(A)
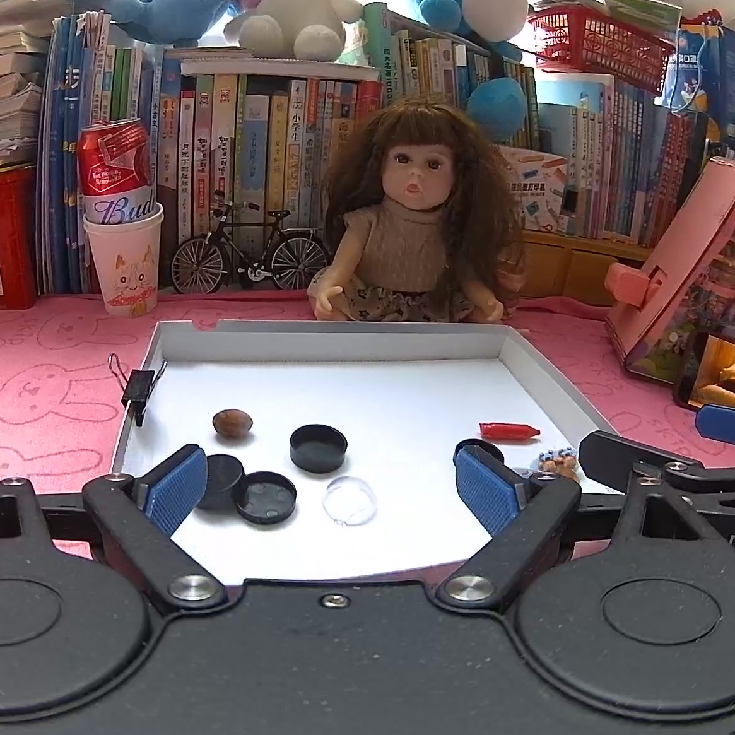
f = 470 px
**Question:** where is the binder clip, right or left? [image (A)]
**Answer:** Left.

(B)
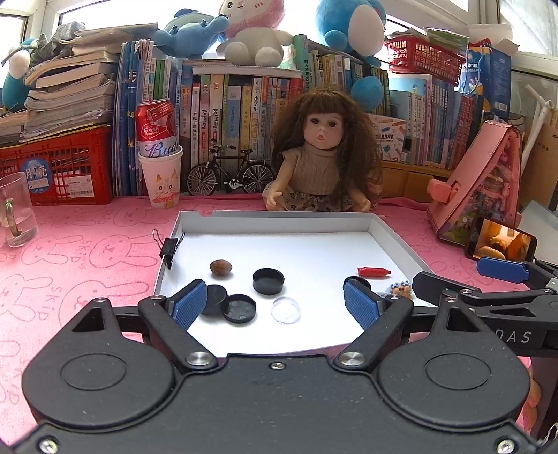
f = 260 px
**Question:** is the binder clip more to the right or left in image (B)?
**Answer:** Left.

